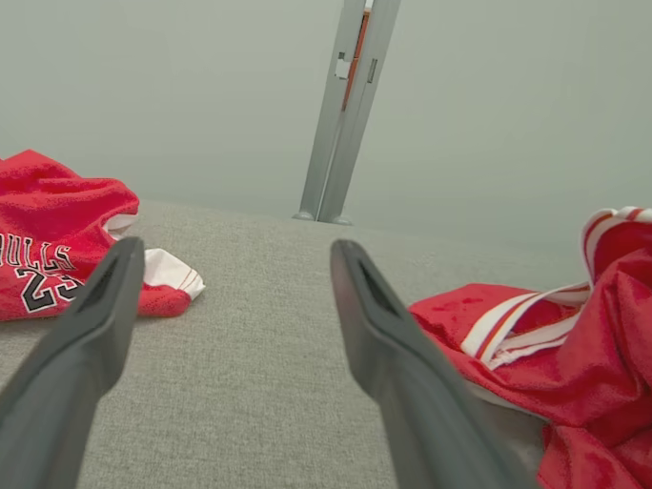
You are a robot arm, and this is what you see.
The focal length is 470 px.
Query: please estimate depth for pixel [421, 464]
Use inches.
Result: Approx. 2.7 in.
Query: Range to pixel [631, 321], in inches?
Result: Approx. 9.8 in.
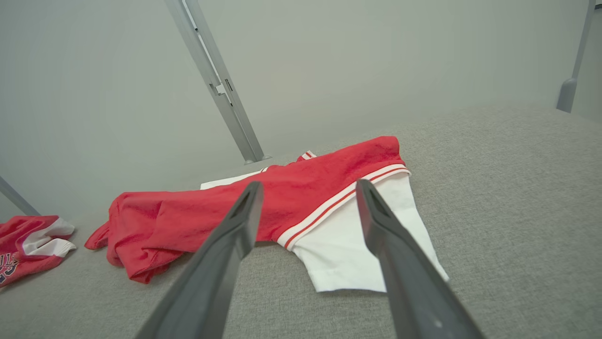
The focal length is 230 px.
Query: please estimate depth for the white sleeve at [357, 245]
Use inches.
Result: Approx. 8.1 in.
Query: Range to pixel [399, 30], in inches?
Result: Approx. 22.9 in.
